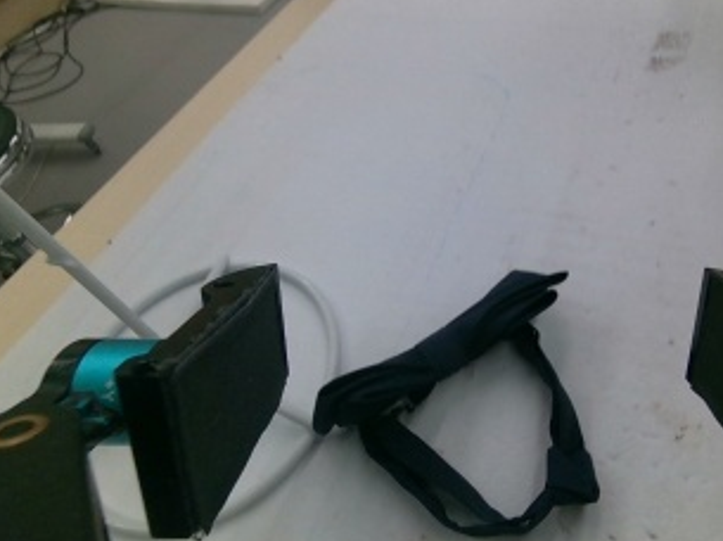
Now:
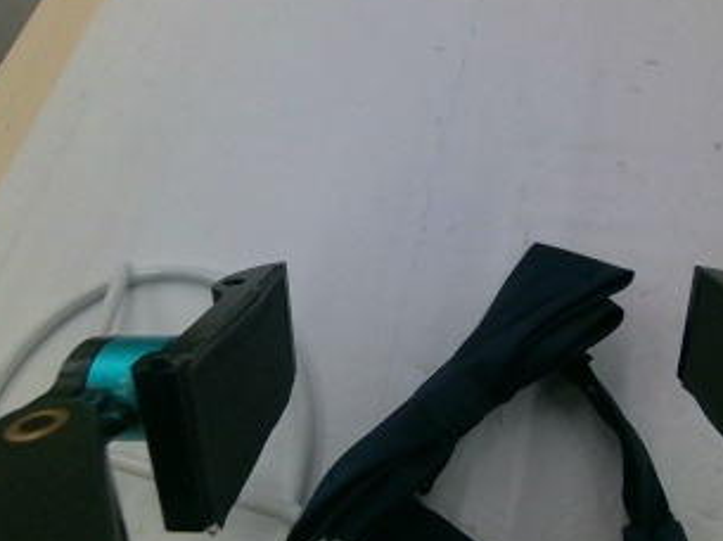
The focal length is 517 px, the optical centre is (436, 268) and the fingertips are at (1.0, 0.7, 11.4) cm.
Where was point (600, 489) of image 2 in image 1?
[538, 431]
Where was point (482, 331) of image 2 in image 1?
[466, 314]
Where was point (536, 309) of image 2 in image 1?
[498, 294]
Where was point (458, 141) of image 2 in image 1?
[471, 204]
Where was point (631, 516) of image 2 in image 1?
[554, 440]
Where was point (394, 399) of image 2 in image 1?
[400, 349]
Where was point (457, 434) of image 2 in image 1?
[440, 374]
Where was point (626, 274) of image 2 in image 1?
[562, 274]
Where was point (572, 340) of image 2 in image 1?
[518, 313]
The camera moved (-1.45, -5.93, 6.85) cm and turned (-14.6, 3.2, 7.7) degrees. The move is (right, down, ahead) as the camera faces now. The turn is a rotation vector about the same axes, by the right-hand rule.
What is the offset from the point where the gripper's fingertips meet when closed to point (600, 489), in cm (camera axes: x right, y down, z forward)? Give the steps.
Same point in image 1: (538, 431)
Lens distortion: small
Without the rotation = (538, 431) rotated by (14.6, -3.2, -7.7) degrees = (516, 281)
Parallax in y = 281 − 489 = -208 px
Pixels from centre = 281 − 268 = 13 px
Depth = (focal length × move down − pixels from centre × move ahead) / parallax = (517 × (-5.93) − 13 × 6.85) / (-208) = (-3065.81 − 89.05) / (-208) = -3154.86 / (-208) = 15.2 cm
Right of the camera = (x − centre x) × depth / focal length = (600 − 436) × 15.2 / 517 = 4.8 cm
Down from the camera = (y − centre y) × depth / focal length = (489 − 268) × 15.2 / 517 = 6.5 cm
From the fingertips = (right, down, depth) − fingertips = (4.8, 6.5, 15.2) − (1.0, 0.7, 11.4) = (3.8, 5.8, 3.8) cm
Between the fingers? no
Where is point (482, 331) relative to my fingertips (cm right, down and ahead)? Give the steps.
Same point in image 1: (466, 314)
Lens distortion: small
Without the rotation = (466, 314) rotated by (14.6, -3.2, -7.7) degrees = (434, 179)
Parallax in y = 179 − 331 = -152 px
Pixels from centre = 179 − 268 = -89 px
Depth = (focal length × move down − pixels from centre × move ahead) / parallax = (517 × (-5.93) − (-89) × 6.85) / (-152) = (-3065.81 − (-609.65)) / (-152) = -2456.16 / (-152) = 16.2 cm
Right of the camera = (x − centre x) × depth / focal length = (482 − 436) × 16.2 / 517 = 1.4 cm
Down from the camera = (y − centre y) × depth / focal length = (331 − 268) × 16.2 / 517 = 2.0 cm
From the fingertips = (right, down, depth) − fingertips = (1.4, 2.0, 16.2) − (1.0, 0.7, 11.4) = (0.4, 1.3, 4.8) cm
Between the fingers? no
